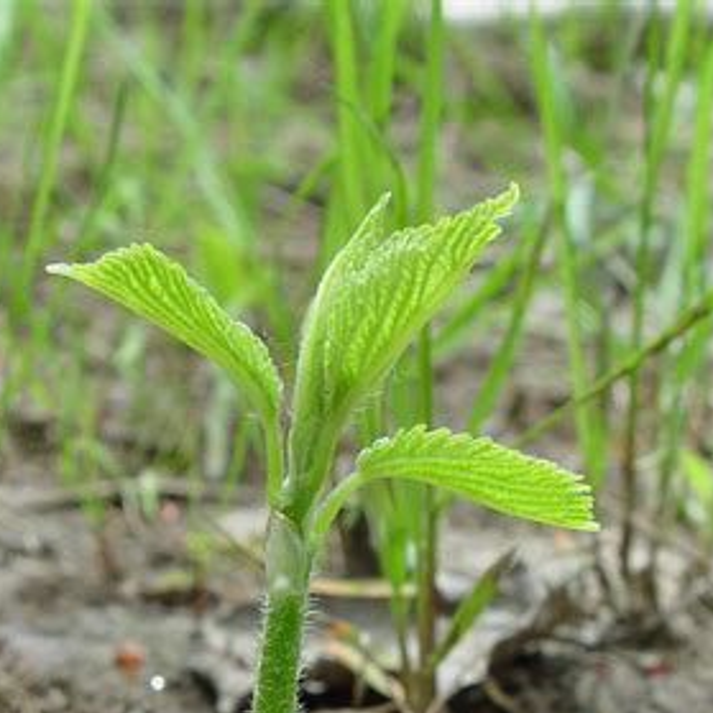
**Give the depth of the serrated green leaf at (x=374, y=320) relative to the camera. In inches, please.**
About 10.6 in.

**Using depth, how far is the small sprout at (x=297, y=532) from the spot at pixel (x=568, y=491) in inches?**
It's about 1.2 in.

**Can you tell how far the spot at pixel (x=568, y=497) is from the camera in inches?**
Roughly 10.5 in.

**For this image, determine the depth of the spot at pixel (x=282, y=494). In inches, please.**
The depth is 10.8 in.

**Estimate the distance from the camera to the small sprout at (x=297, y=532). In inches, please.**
10.9 in, roughly.

